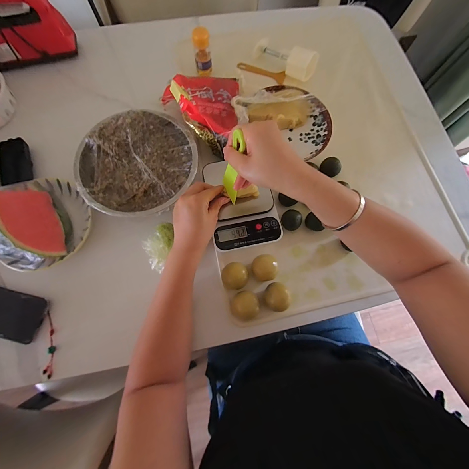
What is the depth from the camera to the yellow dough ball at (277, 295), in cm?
41.8
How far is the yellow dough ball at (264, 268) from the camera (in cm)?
42.8
